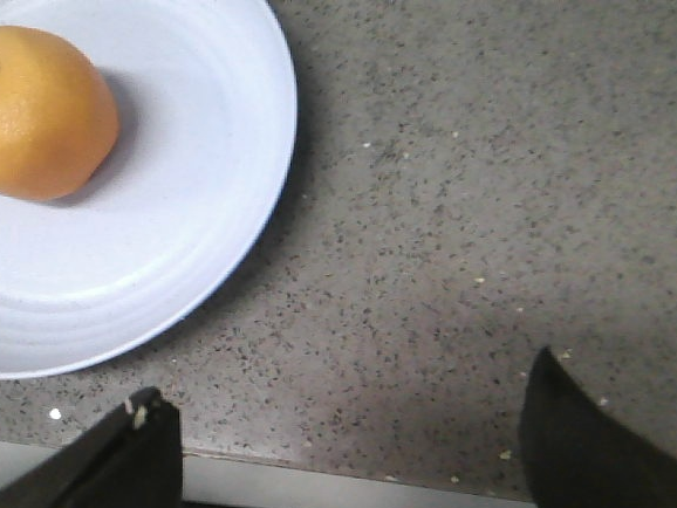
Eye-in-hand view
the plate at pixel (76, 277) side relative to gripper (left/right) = left
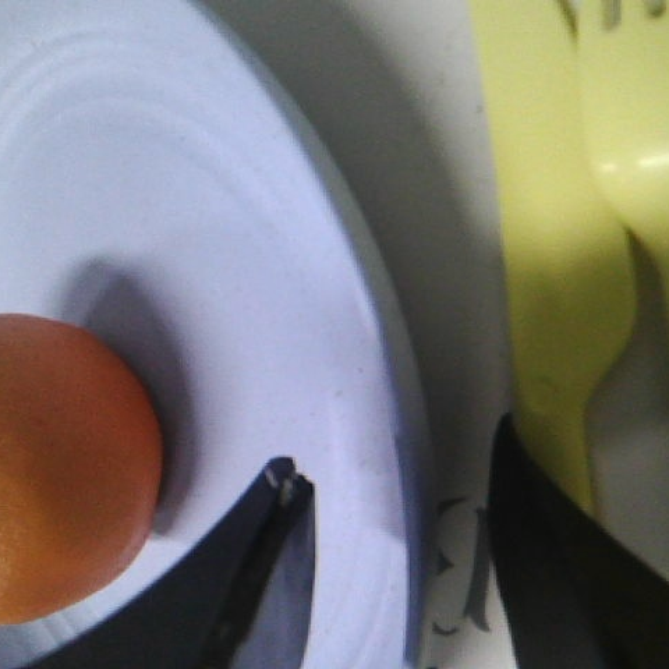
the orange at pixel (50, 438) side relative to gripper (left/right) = left
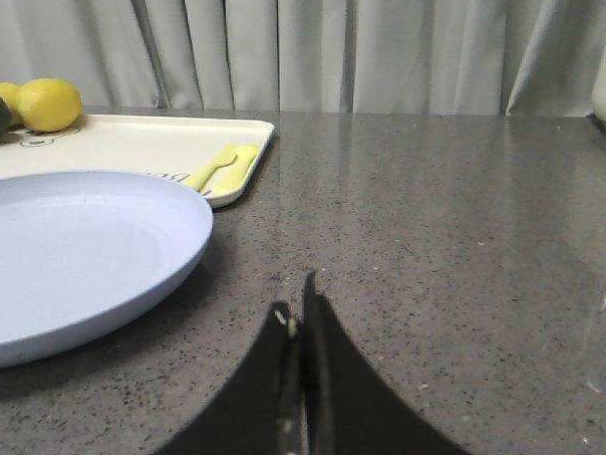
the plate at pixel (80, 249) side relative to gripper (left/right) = left
